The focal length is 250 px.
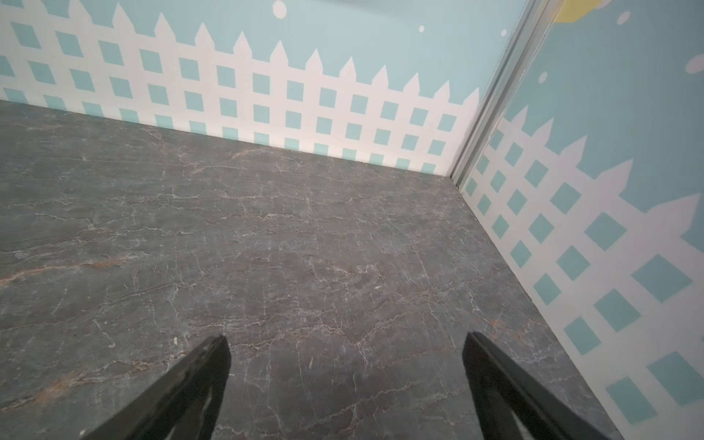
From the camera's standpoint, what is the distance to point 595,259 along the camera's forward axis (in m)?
0.280

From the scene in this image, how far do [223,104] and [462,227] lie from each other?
1.522ft

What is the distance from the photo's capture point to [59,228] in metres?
0.244

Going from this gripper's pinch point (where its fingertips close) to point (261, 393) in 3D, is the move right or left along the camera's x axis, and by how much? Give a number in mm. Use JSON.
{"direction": "left", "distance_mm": 60}

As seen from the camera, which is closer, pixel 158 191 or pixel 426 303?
pixel 426 303

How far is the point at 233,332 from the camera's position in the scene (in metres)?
0.204

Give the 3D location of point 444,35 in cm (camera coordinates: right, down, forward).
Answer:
(16.3, -27.1, 40.9)

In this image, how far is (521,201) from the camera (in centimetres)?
39.0

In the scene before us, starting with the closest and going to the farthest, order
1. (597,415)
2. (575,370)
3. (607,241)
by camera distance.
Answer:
1. (597,415)
2. (575,370)
3. (607,241)

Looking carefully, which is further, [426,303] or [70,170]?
[70,170]

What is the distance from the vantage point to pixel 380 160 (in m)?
0.530

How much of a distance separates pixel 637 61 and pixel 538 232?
203mm

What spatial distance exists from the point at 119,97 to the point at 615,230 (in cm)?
74.9

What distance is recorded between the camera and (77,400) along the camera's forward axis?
15.6 cm

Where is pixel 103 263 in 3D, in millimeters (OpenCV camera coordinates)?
(-223, 46, 227)

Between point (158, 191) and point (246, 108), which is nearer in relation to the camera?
point (158, 191)

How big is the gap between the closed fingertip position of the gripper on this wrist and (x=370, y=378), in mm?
131

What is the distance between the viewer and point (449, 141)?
51.3 centimetres

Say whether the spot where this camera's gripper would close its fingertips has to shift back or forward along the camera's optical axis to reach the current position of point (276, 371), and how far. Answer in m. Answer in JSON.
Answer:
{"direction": "forward", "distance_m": 0.094}

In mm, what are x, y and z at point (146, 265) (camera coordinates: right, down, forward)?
(-189, 49, 233)

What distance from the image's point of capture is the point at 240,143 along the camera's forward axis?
445 mm

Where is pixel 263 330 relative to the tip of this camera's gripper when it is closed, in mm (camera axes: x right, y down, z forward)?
(-69, 46, 116)

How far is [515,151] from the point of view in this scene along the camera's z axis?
412mm

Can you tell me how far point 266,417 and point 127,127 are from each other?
0.470 metres

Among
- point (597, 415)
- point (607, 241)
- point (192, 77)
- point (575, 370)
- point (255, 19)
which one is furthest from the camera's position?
point (192, 77)

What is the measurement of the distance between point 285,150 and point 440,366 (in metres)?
0.389

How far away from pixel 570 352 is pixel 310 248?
332 mm
